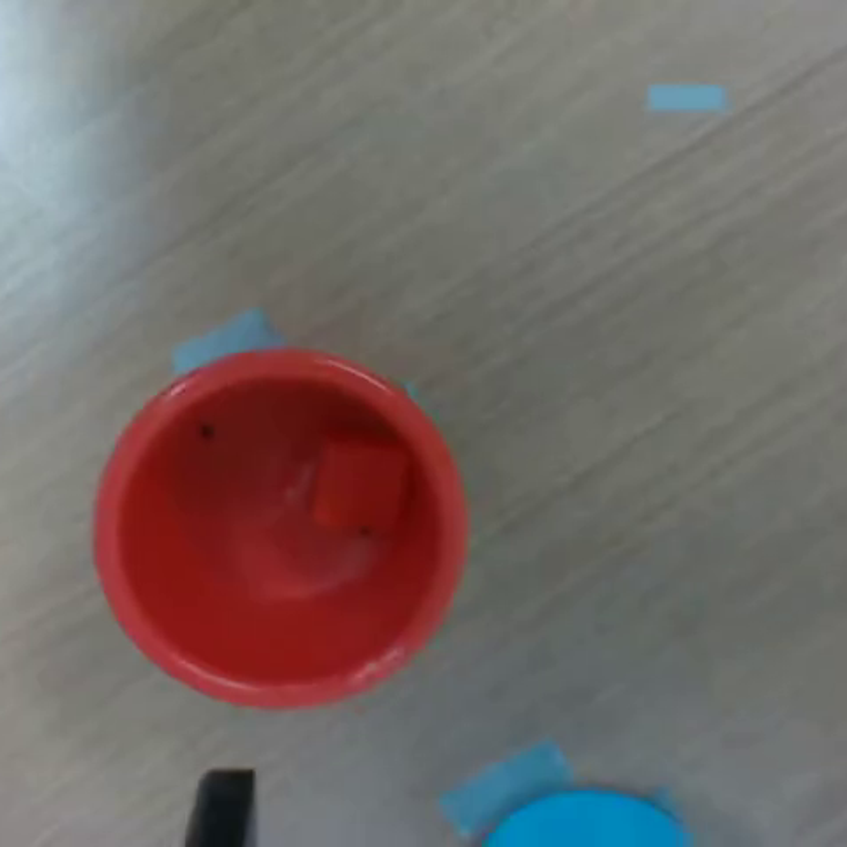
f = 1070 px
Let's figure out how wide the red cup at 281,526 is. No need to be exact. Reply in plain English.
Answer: I'd say 95 mm.
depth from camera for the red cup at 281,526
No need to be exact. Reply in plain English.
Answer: About 345 mm from the camera.
